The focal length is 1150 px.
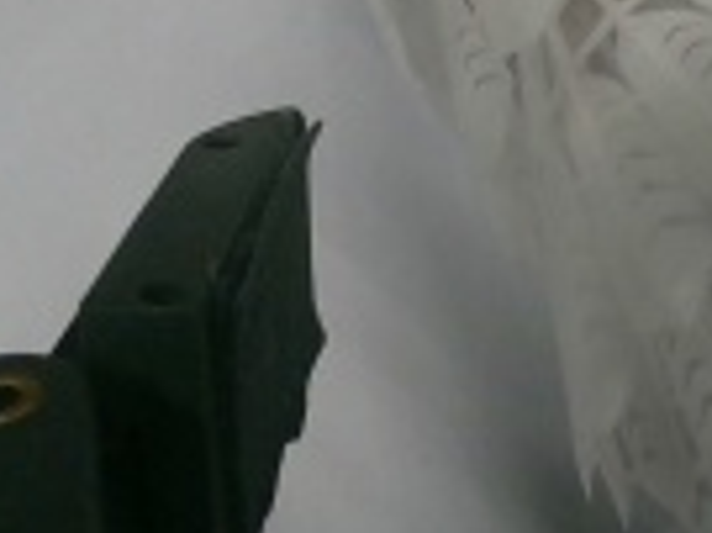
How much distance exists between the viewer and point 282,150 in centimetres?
9.4

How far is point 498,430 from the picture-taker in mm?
135

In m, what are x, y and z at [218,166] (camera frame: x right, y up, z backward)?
(-0.011, 0.008, -0.092)

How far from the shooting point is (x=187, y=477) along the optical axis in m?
0.074

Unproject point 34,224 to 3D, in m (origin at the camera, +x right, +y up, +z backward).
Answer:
(-0.044, 0.006, -0.163)

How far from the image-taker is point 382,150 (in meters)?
0.156

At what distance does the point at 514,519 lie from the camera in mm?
130

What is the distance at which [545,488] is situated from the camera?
13.0 centimetres

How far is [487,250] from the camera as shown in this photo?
0.145 metres

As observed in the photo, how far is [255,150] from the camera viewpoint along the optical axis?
0.310ft

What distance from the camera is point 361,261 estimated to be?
0.488 feet

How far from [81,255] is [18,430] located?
91 millimetres

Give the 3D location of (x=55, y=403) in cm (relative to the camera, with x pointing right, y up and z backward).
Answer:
(-1.8, -0.8, -7.1)
